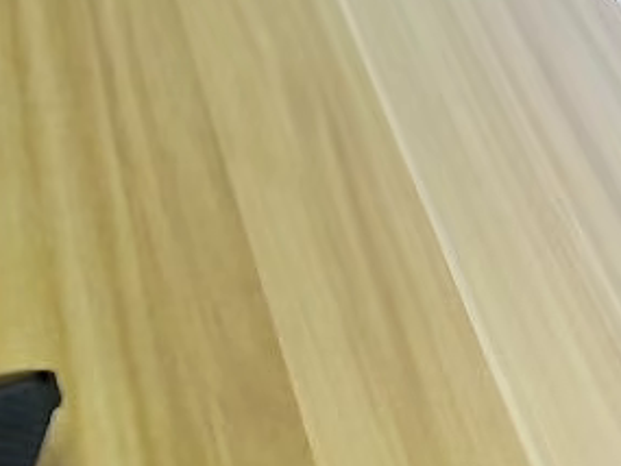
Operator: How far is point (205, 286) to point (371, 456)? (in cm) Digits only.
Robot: 5.8
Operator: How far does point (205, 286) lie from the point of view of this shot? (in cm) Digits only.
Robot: 14.9
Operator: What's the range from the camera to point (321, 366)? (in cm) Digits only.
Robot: 16.1
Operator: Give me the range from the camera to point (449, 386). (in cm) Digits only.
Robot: 19.6
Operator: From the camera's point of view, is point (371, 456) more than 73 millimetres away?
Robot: Yes
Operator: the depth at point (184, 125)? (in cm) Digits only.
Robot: 17.7
